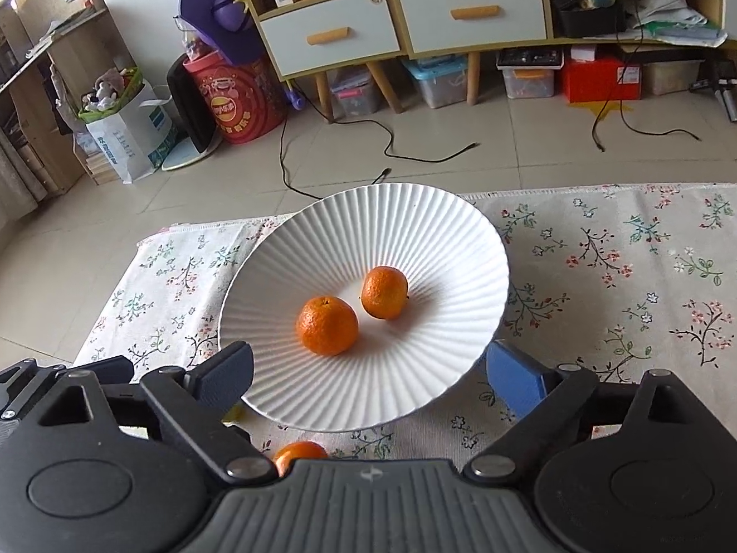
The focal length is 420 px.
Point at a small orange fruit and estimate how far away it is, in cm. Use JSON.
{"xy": [325, 322], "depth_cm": 26.7}
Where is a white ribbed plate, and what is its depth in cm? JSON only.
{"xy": [402, 362], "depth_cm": 25.5}
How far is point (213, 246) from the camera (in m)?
0.43
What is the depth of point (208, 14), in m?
1.02
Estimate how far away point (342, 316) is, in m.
0.27
